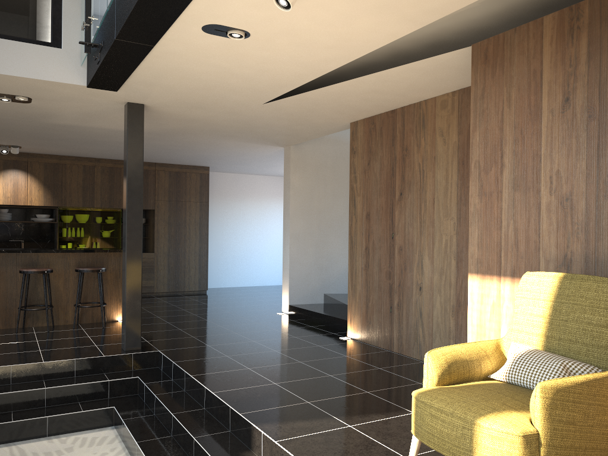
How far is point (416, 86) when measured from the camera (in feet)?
16.2

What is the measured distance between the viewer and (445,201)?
5.17 m

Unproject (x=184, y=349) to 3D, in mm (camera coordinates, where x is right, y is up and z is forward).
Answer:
(-1316, -1262, 5819)

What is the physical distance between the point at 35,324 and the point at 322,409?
4888 mm

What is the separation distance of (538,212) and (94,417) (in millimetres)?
4189

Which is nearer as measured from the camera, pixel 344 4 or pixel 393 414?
pixel 344 4

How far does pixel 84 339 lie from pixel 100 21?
381 cm

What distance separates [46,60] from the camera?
490cm

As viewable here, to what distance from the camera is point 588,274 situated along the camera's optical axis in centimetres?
305

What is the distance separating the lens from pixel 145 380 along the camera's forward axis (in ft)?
17.2

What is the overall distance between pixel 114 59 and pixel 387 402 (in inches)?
137

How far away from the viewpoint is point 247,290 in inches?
464

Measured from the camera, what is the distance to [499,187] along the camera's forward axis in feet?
11.8

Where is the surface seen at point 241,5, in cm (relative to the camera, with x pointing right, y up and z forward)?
(-38, 141, 323)

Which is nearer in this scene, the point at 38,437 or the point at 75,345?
the point at 38,437

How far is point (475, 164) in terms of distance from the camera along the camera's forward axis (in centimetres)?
379

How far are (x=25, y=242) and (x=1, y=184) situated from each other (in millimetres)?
1373

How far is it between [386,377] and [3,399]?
11.4ft

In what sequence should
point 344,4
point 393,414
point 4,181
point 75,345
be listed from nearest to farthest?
point 344,4 < point 393,414 < point 75,345 < point 4,181

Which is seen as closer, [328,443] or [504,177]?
[328,443]

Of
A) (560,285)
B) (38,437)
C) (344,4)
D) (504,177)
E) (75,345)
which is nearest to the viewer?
(560,285)

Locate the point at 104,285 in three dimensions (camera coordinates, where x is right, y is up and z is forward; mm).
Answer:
(-2838, -711, 7479)

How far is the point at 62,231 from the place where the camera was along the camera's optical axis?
402 inches
